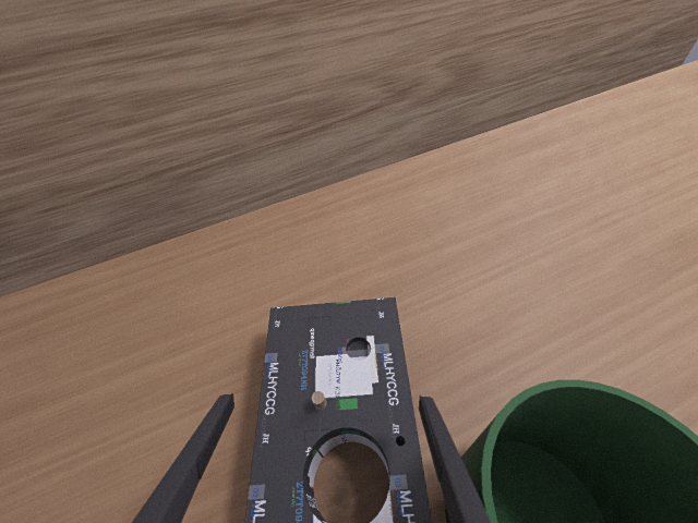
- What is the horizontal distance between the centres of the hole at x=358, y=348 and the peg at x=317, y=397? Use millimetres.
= 41
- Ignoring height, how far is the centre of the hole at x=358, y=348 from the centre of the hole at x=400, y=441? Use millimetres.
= 59
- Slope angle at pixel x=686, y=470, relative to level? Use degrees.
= 90
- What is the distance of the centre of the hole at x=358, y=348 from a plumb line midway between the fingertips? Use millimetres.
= 48
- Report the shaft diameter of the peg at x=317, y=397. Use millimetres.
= 7
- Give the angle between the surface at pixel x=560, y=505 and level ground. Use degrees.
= 0
